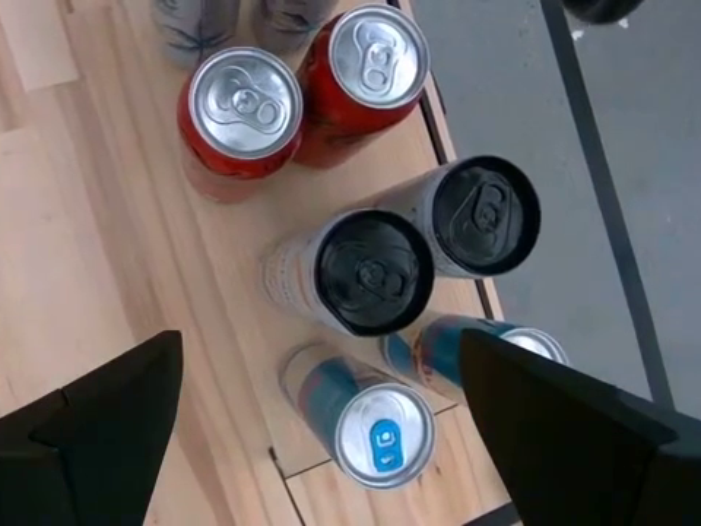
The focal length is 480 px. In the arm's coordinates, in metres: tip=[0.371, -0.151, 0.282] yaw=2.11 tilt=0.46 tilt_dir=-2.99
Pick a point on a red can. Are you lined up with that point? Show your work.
Red can: pixel (364, 70)
Going straight down, the gripper lands at: (235, 310)
Error right in the picture ~ 0.052 m
Error up in the picture ~ 0.125 m
Picture right, in the arm's axes = (cos(yaw), sin(yaw)) = (cos(2.11), sin(2.11)) = (-0.513, 0.858)
Picture up, in the arm's axes = (-sin(yaw), cos(yaw)) = (-0.858, -0.513)
Move = error right * picture right + error up * picture up = 0.052 * (-0.513, 0.858) + 0.125 * (-0.858, -0.513) = (-0.134, -0.020) m
Goal = tip + move = (0.371, -0.151) + (-0.134, -0.020) = (0.237, -0.171) m
Length of the move = sqrt((-0.134)**2 + (-0.020)**2) = 0.135 m
Lined up (within 0.02 m)? 0.135 >= 0.02, so no
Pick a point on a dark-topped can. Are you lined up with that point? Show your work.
Dark-topped can: pixel (470, 205)
Going straight down, the gripper lands at: (235, 310)
Error right in the picture ~ 0.093 m
Error up in the picture ~ 0.053 m
Picture right, in the arm's axes = (cos(yaw), sin(yaw)) = (cos(2.11), sin(2.11)) = (-0.513, 0.858)
Picture up, in the arm's axes = (-sin(yaw), cos(yaw)) = (-0.858, -0.513)
Move = error right * picture right + error up * picture up = 0.093 * (-0.513, 0.858) + 0.053 * (-0.858, -0.513) = (-0.093, 0.053) m
Goal = tip + move = (0.371, -0.151) + (-0.093, 0.053) = (0.278, -0.098) m
Length of the move = sqrt((-0.093)**2 + 0.053**2) = 0.107 m
Lined up (within 0.02 m)? 0.107 >= 0.02, so no
